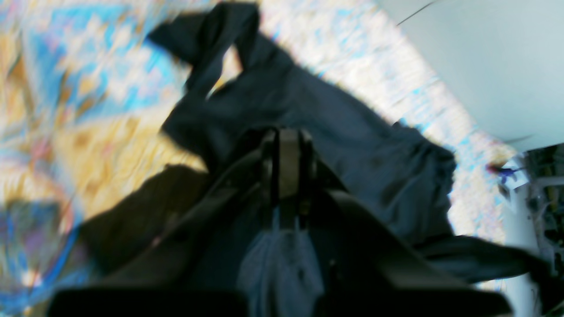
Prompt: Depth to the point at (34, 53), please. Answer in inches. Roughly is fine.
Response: 6

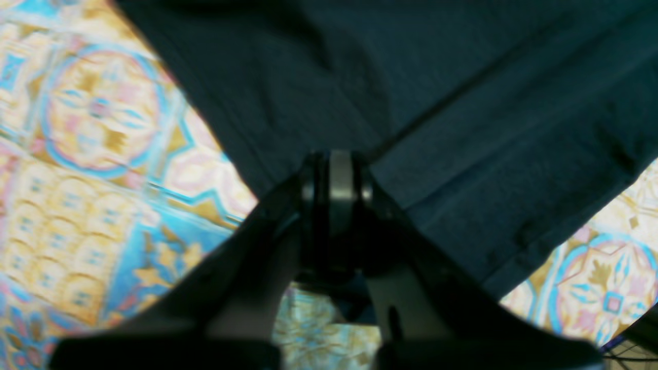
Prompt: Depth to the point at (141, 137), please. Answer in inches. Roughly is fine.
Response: 7

